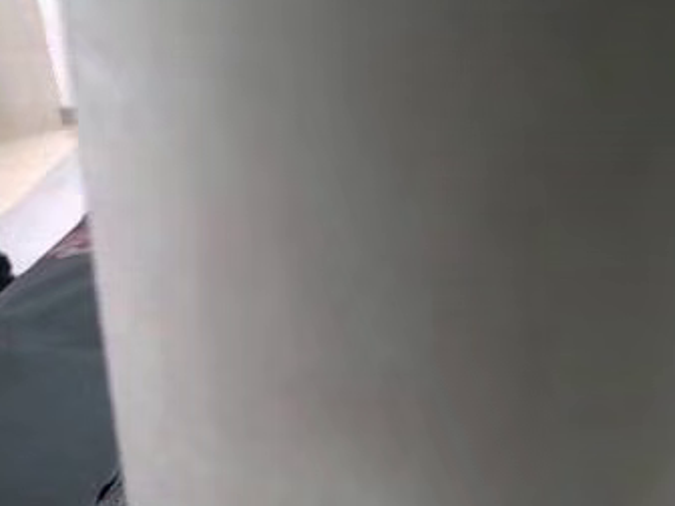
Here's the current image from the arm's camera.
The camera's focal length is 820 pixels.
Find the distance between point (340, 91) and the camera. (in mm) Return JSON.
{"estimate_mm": 39}
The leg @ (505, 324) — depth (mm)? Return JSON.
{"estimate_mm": 42}
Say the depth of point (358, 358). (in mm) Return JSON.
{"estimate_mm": 43}
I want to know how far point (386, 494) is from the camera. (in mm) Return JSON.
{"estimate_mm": 46}
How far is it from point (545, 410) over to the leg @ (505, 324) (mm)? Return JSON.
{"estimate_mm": 6}
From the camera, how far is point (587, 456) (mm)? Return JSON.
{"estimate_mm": 44}
